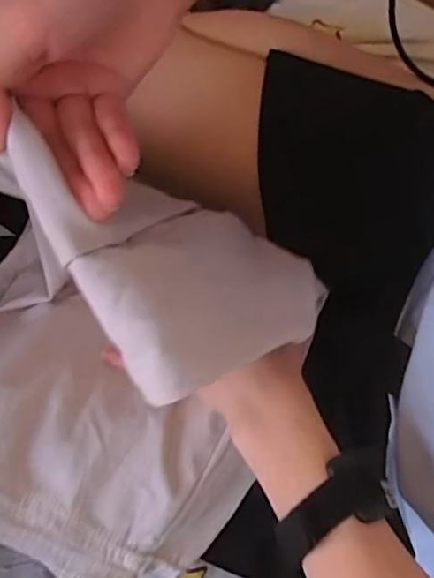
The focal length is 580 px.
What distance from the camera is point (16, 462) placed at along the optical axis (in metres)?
0.345

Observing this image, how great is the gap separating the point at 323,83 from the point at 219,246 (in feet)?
0.853

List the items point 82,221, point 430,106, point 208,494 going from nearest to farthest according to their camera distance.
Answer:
point 82,221
point 208,494
point 430,106

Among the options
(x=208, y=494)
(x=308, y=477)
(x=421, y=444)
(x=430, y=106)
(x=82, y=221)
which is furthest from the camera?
(x=430, y=106)

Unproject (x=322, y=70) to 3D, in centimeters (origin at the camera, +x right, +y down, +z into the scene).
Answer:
(8.6, -17.6, 49.5)

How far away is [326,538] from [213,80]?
36.1cm

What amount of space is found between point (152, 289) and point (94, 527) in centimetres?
18.7

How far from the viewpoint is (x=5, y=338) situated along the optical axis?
408 millimetres

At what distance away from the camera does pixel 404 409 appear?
340 millimetres

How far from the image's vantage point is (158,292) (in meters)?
0.245

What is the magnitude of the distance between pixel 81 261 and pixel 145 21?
10.7cm

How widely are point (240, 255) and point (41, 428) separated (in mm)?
170

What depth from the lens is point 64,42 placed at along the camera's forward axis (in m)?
0.234

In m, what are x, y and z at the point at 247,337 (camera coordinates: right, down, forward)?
(0.014, 0.023, 0.264)

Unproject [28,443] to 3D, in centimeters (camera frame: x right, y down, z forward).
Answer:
(-11.8, 9.8, 35.2)

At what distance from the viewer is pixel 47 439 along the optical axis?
357 millimetres

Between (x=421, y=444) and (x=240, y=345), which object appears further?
(x=421, y=444)

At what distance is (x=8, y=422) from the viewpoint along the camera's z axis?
13.94 inches

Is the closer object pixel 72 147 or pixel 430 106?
pixel 72 147

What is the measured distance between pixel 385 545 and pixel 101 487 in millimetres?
178

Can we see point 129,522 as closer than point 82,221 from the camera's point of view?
No

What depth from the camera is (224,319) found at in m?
0.260

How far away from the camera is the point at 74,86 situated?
0.267 m
